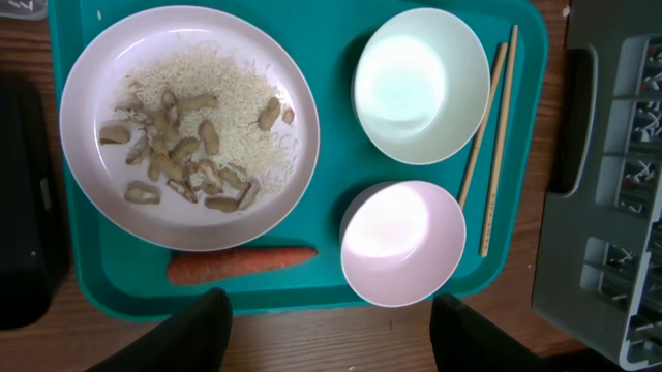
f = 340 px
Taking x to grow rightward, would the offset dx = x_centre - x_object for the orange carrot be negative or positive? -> Positive
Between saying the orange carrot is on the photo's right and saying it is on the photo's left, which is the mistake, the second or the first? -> The first
